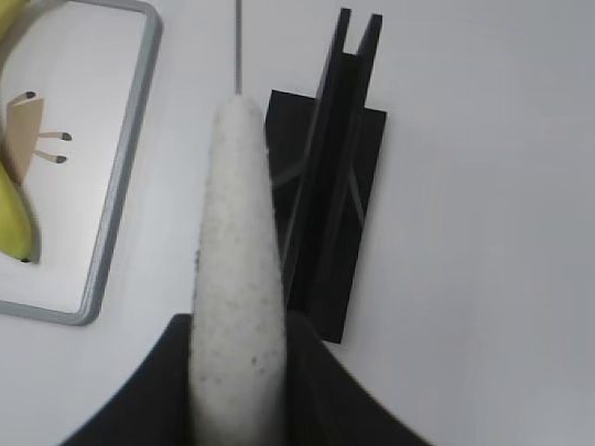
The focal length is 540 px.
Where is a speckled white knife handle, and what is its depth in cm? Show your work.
Location: (238, 346)
Opposite edges: (195, 312), (284, 311)
Size in pixels = √((284 - 195)² + (312 - 311)²) = 89 px
Real size ≈ 1.7 cm
Distance = focal length · real size / size in pixels = 540 · 1.7 / 89 = 10.3 cm
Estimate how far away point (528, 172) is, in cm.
35.9
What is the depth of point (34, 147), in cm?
36.2
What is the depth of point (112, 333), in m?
0.35
